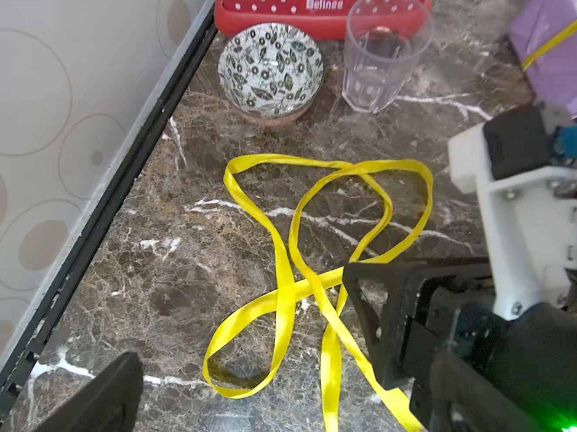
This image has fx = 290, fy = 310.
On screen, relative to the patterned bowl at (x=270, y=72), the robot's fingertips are lower.
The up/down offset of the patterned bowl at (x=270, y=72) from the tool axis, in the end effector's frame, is 2.5 in up.
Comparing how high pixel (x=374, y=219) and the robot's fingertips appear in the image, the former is higher.
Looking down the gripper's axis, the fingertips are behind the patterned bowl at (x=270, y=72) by 12.9 in.
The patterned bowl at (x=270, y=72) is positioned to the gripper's left.
